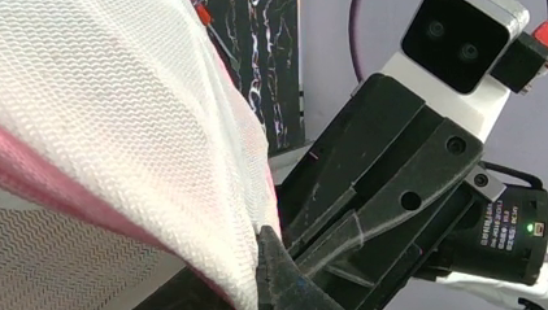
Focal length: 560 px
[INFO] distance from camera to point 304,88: 836 mm.
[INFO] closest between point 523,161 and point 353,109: Point 353,109.
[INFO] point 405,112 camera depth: 242 mm.
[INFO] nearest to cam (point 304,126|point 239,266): Point 239,266.
